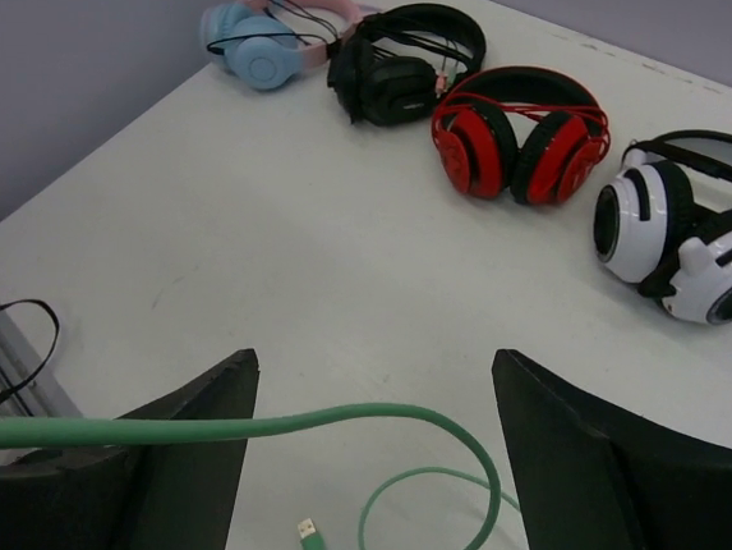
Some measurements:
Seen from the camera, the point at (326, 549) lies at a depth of 37.6 cm.
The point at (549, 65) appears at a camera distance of 59.3 cm.
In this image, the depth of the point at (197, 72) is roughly 72.7 cm.
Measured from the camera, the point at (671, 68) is 55.9 cm away.
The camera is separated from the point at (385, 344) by 45.2 cm.
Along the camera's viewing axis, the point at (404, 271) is 48.7 cm out.
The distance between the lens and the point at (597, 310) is 43.3 cm.
